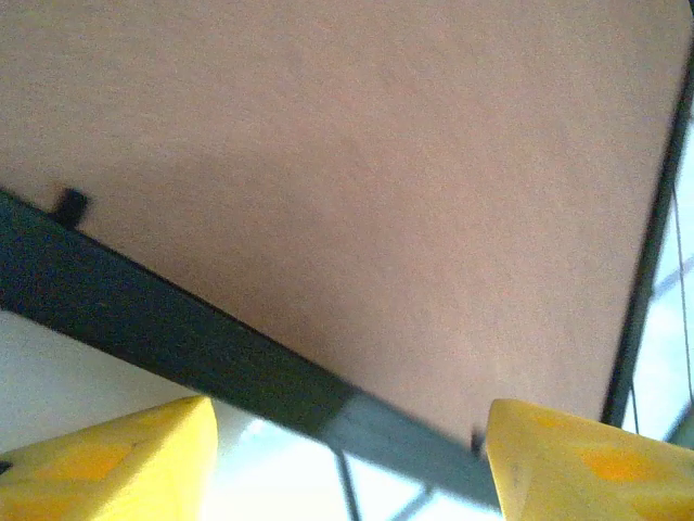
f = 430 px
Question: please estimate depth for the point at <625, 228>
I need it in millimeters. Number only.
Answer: 235

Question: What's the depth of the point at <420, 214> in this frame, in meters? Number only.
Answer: 0.137

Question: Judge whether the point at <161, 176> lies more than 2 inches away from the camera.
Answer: yes

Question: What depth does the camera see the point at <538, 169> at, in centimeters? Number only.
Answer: 18.0

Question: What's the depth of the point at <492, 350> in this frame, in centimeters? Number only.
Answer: 16.2

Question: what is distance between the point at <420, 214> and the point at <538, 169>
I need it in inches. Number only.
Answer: 3.0

